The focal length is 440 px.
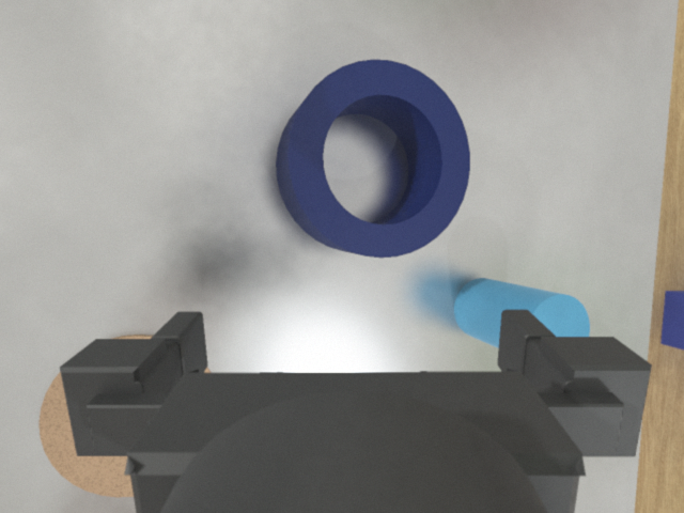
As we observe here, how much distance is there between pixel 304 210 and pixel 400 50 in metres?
0.147

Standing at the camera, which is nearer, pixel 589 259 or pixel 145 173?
pixel 145 173

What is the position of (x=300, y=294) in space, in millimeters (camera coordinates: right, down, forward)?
(-28, 26, 299)

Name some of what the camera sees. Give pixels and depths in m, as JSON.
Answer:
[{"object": "cylinder", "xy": [498, 296], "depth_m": 0.294}]

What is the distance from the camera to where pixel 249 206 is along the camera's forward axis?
0.284 m

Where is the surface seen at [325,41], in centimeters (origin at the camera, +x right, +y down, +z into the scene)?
(-1.1, -14.4, 29.1)

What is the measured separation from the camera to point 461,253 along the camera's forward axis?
33.3 cm

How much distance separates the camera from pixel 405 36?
307 mm

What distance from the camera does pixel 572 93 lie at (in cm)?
35.2

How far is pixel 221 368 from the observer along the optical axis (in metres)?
0.287

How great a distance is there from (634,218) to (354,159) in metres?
0.261

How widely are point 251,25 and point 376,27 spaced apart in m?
0.085

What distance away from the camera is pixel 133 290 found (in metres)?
0.268

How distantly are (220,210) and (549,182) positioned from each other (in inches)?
10.15

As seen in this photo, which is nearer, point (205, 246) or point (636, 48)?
point (205, 246)

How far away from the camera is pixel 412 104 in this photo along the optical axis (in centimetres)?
26.1

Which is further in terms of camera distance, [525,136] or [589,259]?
[589,259]

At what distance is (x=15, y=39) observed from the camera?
241mm
